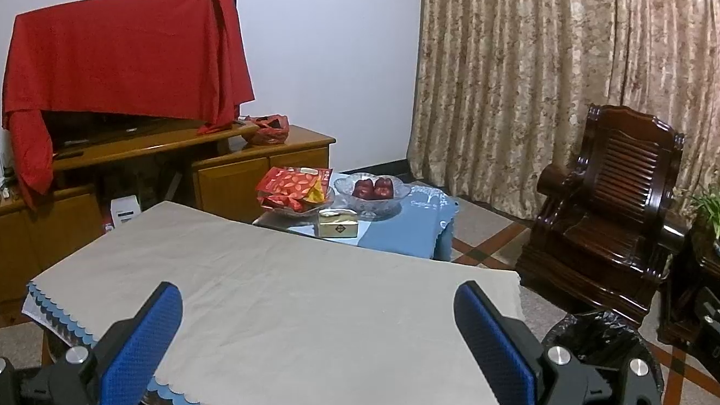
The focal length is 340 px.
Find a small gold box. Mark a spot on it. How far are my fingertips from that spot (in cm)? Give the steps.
Where the fingertips would meet: at (317, 281), depth: about 13.1 cm
Small gold box: at (339, 224), depth: about 99.9 cm
Ahead = object depth - fingertip depth = 99.9 - 13.1 = 86.8 cm
Right of the fingertips: about 6.2 cm
Down from the fingertips: about 5.6 cm
Total distance = sqrt(ahead^2 + right^2 + down^2) = sqrt(86.8^2 + 6.2^2 + 5.6^2) = 87.2 cm
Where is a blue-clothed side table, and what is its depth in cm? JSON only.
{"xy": [404, 224], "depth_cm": 110.5}
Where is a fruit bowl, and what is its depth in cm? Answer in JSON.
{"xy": [374, 194], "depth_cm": 113.8}
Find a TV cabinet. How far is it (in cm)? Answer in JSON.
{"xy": [126, 186], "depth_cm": 147.6}
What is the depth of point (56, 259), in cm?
118.9
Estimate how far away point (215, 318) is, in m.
0.68
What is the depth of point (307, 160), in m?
1.85
